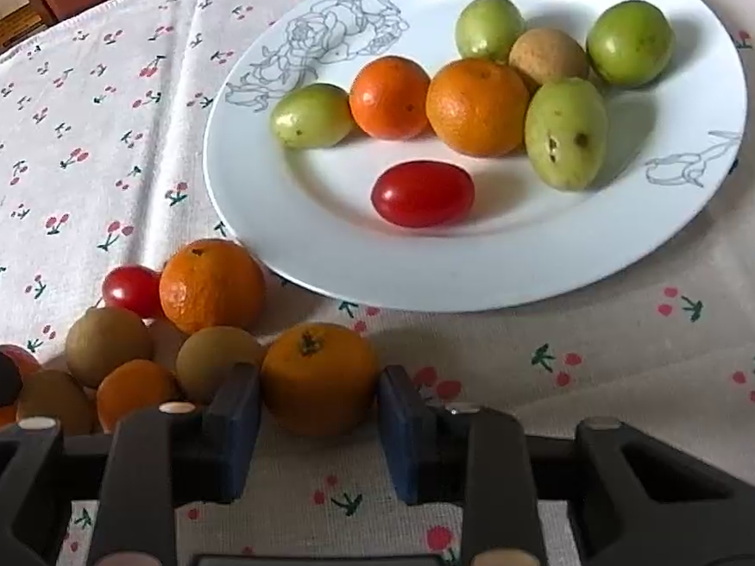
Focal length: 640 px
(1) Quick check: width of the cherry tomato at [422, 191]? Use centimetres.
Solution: 2.0
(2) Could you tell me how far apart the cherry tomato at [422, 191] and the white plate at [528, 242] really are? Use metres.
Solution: 0.035
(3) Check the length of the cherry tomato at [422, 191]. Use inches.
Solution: 1.2
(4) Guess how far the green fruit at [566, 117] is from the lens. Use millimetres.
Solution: 177
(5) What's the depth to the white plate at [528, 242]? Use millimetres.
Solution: 179
